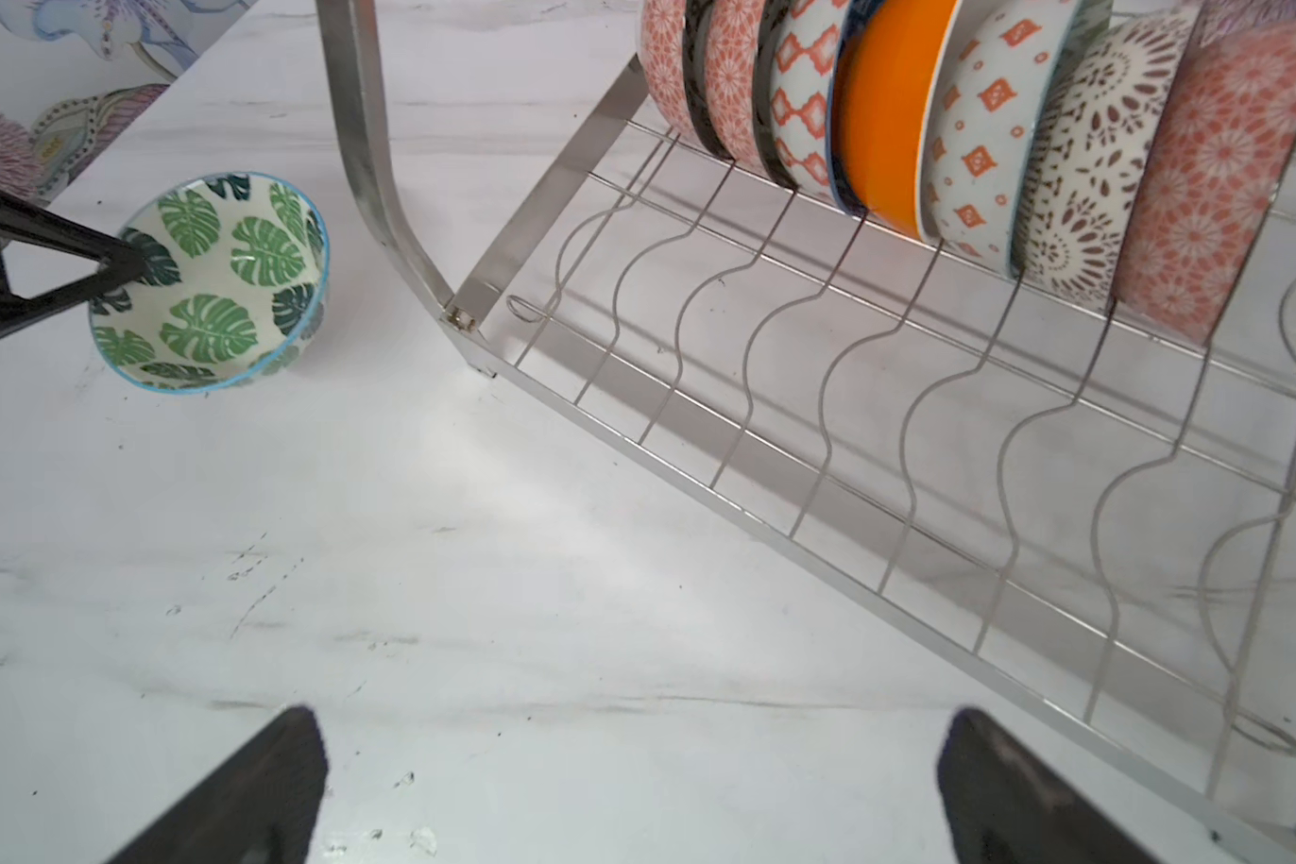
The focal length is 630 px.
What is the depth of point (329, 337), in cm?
40.0
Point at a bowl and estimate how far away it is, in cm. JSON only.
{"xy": [217, 321], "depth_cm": 35.6}
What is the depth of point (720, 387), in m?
0.34
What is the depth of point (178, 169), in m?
0.49
